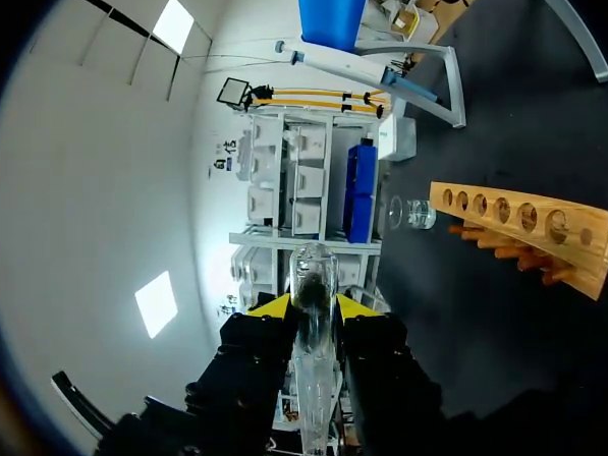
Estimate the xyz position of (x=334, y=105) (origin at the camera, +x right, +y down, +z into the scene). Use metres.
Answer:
(0.235, -0.979, 1.505)

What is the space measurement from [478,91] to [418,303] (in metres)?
0.434

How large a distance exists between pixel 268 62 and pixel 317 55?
2560 millimetres

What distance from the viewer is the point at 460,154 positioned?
0.892 ft

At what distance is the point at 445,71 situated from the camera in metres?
0.261

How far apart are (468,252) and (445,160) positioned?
179 millimetres

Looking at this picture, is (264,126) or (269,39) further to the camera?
(269,39)

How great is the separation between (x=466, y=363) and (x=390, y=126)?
52.5 cm

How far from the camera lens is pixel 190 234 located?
2.605m

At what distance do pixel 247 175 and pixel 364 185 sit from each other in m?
1.326

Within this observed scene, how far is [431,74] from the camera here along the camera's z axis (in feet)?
1.037

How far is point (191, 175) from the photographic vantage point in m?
2.414

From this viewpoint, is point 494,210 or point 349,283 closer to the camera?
point 494,210

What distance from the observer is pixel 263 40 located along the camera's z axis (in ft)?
6.332

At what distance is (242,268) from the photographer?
203.7cm

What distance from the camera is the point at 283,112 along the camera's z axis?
163.8 centimetres

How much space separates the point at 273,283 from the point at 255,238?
0.476 m

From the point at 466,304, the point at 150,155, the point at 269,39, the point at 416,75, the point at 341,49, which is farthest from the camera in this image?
the point at 269,39

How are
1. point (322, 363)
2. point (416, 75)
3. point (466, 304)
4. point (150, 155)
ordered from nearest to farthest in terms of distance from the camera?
1. point (322, 363)
2. point (466, 304)
3. point (416, 75)
4. point (150, 155)

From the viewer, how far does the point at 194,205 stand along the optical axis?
2505 mm

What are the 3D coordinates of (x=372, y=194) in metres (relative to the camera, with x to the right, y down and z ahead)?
(0.570, -0.276, 1.723)

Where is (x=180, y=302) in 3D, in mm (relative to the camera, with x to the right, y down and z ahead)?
(-1631, 997, 2377)

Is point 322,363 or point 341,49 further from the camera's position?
point 341,49
